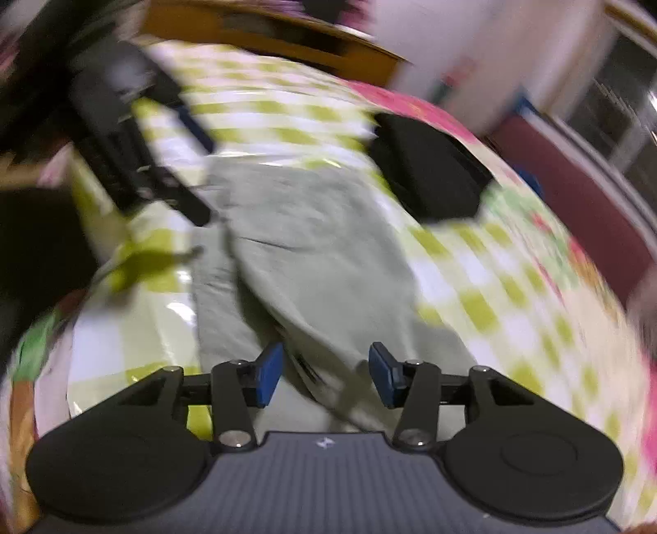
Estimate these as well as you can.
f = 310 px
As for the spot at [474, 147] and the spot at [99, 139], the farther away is the spot at [474, 147].
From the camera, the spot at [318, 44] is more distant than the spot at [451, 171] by 765 mm.
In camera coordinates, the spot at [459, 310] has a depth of 312 mm.
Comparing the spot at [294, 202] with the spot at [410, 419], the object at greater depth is the spot at [294, 202].
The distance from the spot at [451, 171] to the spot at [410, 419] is 477 mm.
